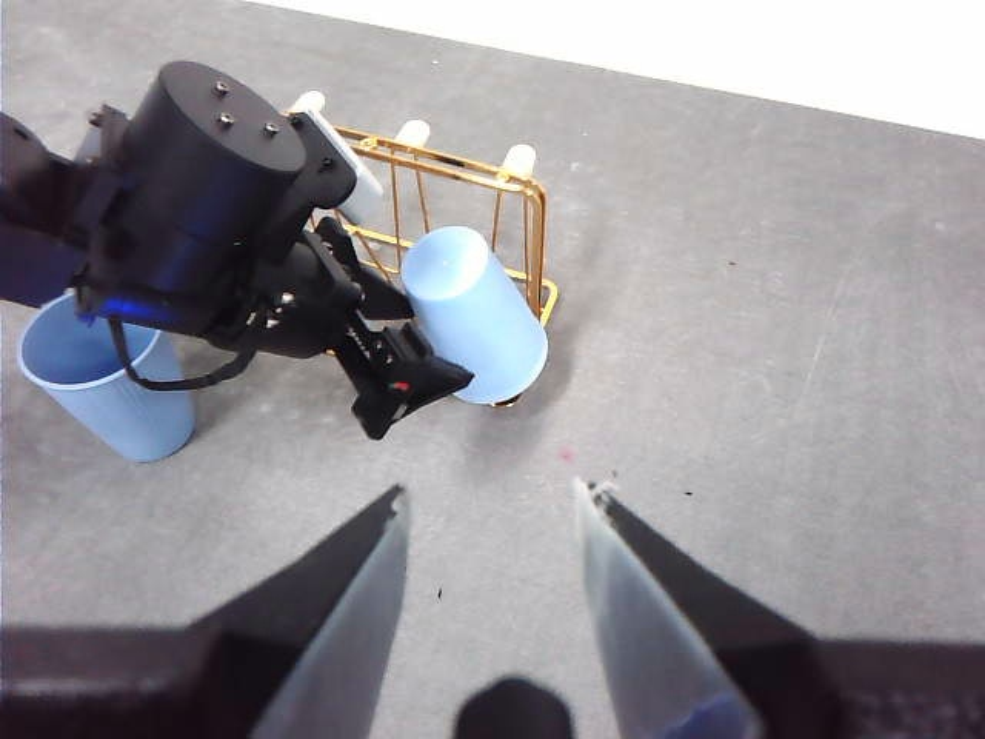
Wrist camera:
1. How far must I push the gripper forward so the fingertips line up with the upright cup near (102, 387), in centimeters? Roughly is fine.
25 cm
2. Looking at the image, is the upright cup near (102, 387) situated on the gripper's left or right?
Left
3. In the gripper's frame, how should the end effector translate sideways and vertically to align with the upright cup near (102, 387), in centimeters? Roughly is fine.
23 cm to the left and 8 cm down
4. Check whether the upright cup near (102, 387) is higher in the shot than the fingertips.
Yes
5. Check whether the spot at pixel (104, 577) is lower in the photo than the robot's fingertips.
Yes
